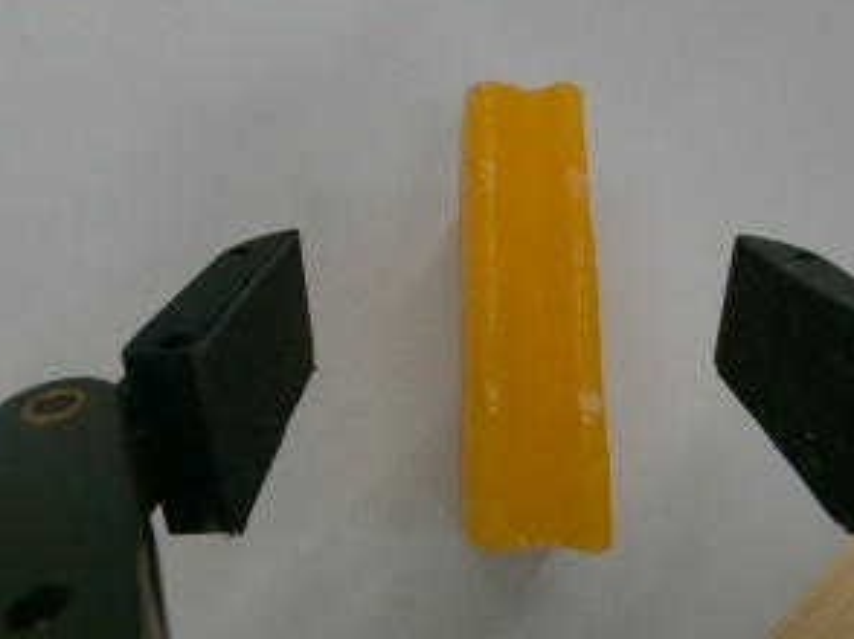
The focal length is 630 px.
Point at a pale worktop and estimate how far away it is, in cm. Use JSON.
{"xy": [76, 91], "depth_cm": 22.1}
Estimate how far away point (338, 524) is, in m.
0.180
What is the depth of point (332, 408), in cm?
19.1
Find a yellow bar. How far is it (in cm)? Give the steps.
Pixel: (533, 323)
Endpoints: (533, 88), (537, 547)
Span in the image = sqrt((537 - 533)**2 + (547 - 88)**2) = 459 px
Real span ~ 10.3 cm
Distance = focal length * real span / span in the image = 630 * 10.3 / 459 = 14.1 cm
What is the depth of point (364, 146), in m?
0.221
